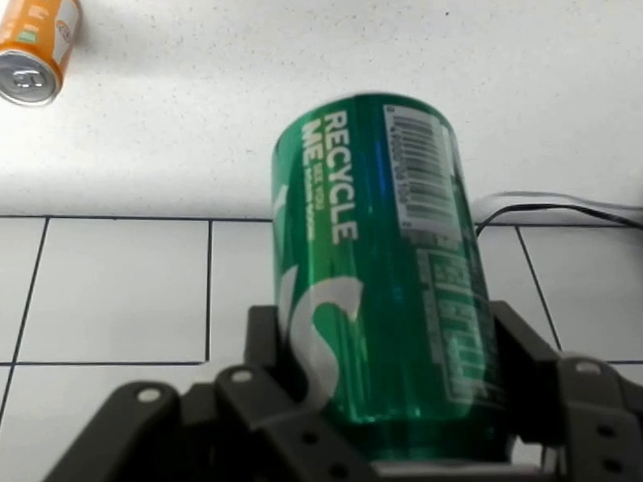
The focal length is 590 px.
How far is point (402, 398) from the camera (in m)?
0.123
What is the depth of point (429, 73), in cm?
58.5
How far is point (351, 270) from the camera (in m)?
0.139
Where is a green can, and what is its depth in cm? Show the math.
Location: (381, 287)
Edge pixels: (277, 300), (482, 270)
Span in the image = sqrt((482 - 277)^2 + (300 - 270)^2) = 207 px
True span ≈ 5.2 cm
Depth = focal length * true span / span in the image = 590 * 5.2 / 207 = 14.8 cm
